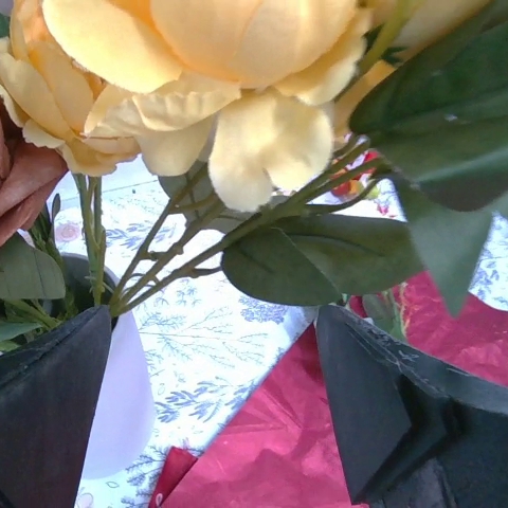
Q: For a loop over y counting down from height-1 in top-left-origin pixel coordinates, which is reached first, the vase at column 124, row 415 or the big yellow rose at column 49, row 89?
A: The vase.
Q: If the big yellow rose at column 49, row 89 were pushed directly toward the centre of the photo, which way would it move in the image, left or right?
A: Right.
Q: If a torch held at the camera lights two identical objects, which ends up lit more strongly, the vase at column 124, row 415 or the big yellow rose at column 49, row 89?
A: The big yellow rose.
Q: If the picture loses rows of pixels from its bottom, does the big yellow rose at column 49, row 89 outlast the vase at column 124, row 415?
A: Yes.
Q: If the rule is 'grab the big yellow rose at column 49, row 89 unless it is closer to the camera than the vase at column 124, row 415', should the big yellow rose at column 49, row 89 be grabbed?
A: No.
